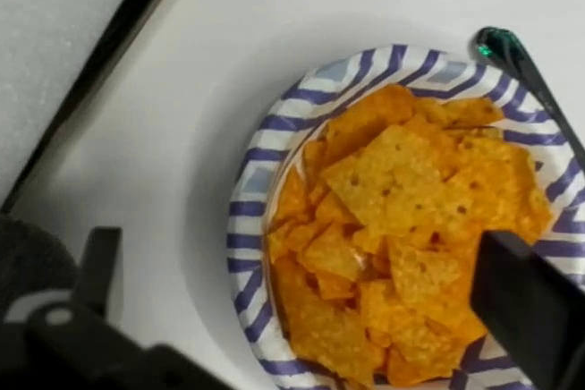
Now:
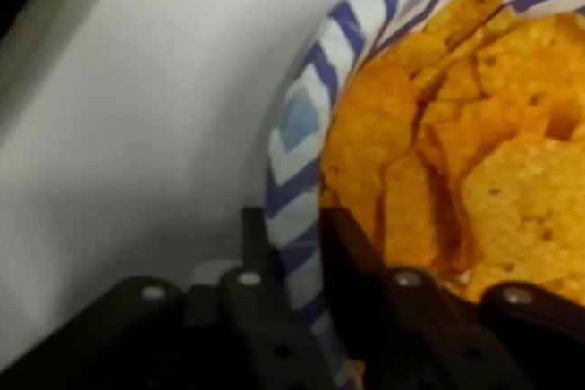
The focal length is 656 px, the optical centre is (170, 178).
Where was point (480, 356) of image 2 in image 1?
on the gripper
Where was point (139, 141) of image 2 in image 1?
[197, 104]
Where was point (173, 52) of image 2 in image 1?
[223, 46]
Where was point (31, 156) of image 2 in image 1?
[128, 110]
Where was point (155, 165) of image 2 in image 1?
[206, 120]
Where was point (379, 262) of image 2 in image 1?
on the gripper
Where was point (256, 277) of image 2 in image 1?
on the gripper
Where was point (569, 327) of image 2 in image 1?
on the gripper
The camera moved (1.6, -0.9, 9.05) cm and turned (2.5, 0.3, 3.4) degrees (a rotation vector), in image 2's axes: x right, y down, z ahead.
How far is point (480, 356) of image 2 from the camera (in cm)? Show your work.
Same point in image 1: it moves with the camera, so can't triangulate
Depth by eye: about 9.6 cm
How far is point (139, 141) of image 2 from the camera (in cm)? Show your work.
Same point in image 1: (197, 104)
Lens distortion: small
Corrected for the turn = (197, 104) rotated by (-2.5, -0.3, -3.4) degrees = (190, 131)
Shift in x = 190 - 139 = 51 px
Pixels from centre = 190 - 170 = 20 px
Depth = (focal length * move right - pixels from centre * move ahead) / shift = (656 * 1.6 - 20 * 9.05) / 51 = (1049.6 - 181) / 51 = 868.6 / 51 = 17.0 cm
